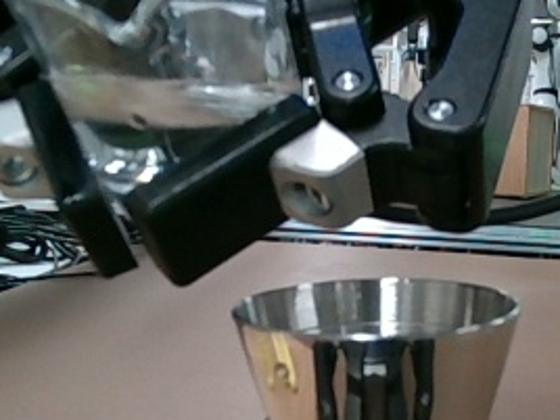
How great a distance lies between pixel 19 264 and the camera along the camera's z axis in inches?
44.62

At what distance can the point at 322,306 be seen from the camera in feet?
0.49

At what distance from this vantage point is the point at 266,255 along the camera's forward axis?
1.28 meters

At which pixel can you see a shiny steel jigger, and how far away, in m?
[372, 393], 0.110 m

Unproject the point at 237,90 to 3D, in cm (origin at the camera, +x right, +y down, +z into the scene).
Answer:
(-0.8, -2.6, 18.8)

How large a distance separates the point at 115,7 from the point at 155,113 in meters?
0.02

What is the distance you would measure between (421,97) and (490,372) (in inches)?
3.48

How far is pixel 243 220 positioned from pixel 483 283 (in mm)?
931

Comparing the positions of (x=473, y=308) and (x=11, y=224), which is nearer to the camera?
(x=473, y=308)

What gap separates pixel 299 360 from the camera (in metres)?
0.11

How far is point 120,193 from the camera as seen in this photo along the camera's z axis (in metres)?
0.19

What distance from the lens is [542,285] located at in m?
1.08

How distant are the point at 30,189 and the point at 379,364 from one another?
0.423 ft

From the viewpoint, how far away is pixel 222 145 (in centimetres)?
18.9

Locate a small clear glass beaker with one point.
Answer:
[149, 5]

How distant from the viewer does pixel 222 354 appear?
688mm

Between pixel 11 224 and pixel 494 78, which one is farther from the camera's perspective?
pixel 11 224

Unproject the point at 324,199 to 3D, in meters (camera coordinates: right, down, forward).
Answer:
(0.011, -0.002, 0.191)
